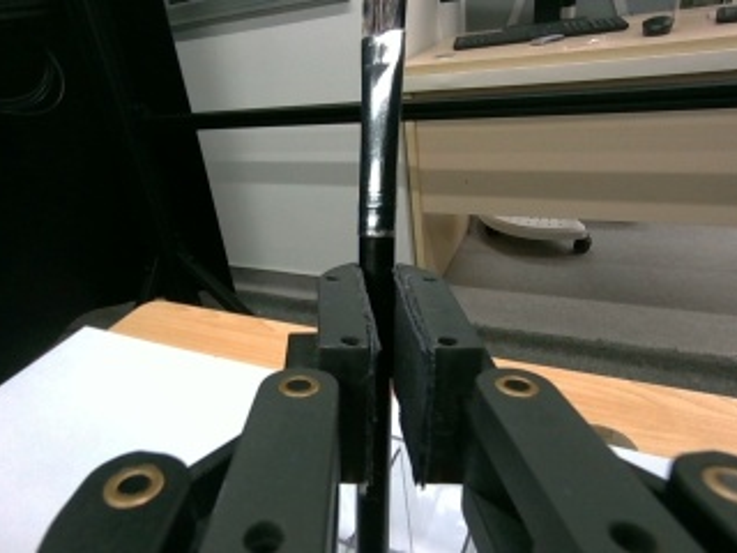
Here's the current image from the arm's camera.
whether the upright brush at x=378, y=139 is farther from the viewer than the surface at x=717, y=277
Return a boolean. False
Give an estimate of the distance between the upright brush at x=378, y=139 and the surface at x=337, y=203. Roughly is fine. Straight line: 1.5 m.
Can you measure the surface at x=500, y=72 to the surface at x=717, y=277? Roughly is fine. I'd say 1.0 m.
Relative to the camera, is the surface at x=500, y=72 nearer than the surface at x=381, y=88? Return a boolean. False
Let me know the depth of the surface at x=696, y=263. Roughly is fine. Somewhere near 1.7 m.
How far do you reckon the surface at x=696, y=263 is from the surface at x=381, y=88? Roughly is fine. It's about 1.9 m.
